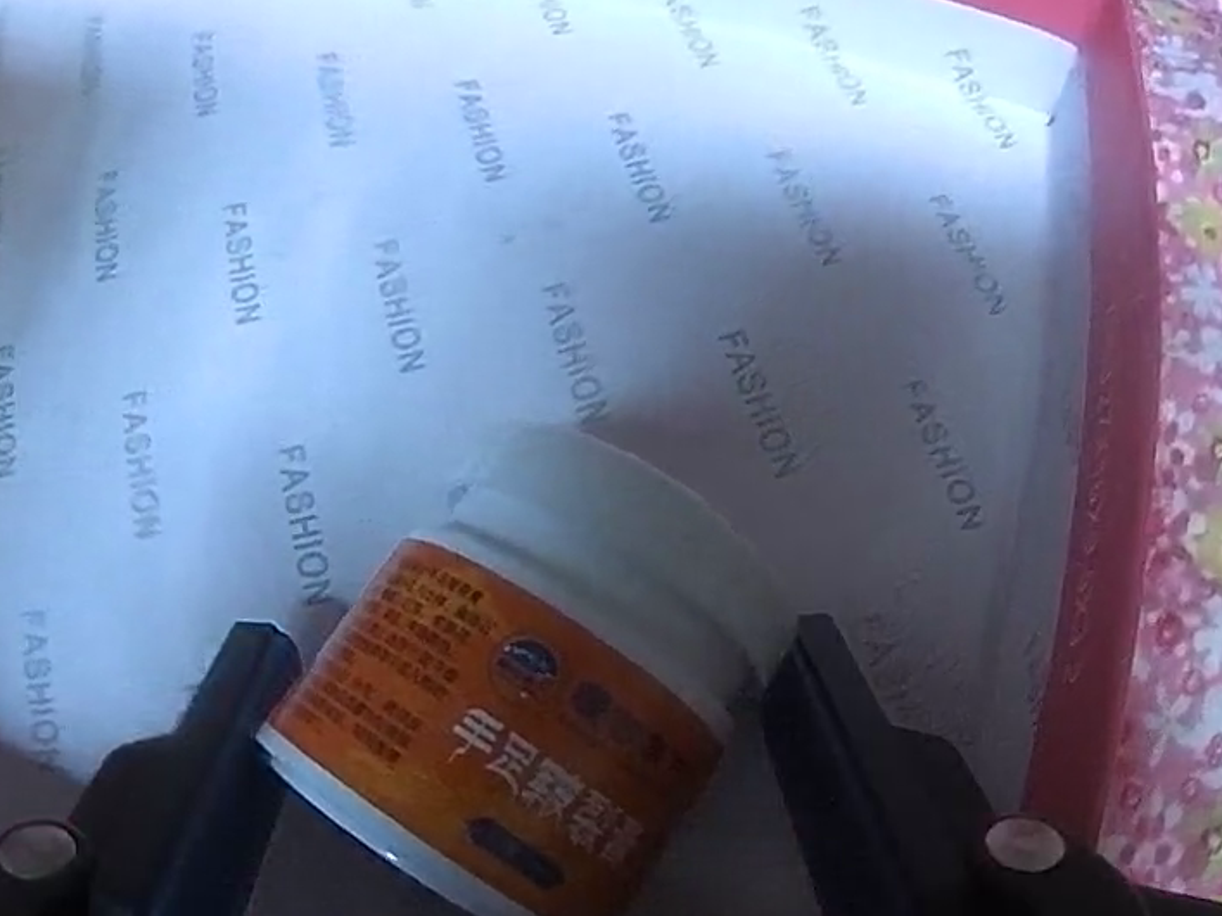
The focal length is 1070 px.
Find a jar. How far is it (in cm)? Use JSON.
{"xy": [533, 693], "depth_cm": 9.2}
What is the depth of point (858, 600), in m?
0.128
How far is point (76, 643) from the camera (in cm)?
13.0
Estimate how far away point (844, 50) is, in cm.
17.5
